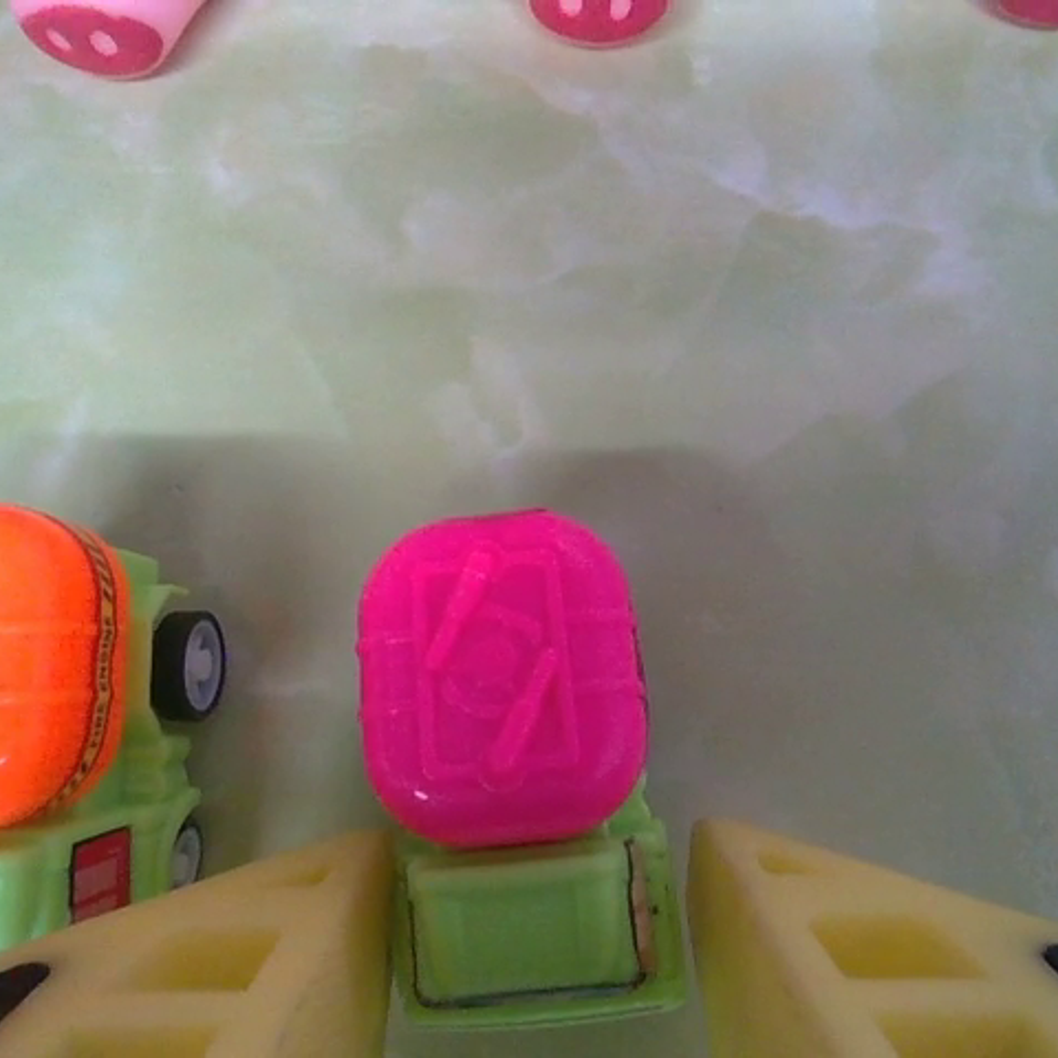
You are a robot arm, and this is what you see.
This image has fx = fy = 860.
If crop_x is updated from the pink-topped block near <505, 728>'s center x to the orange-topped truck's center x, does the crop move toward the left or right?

Left

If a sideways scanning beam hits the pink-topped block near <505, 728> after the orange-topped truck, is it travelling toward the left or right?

Right

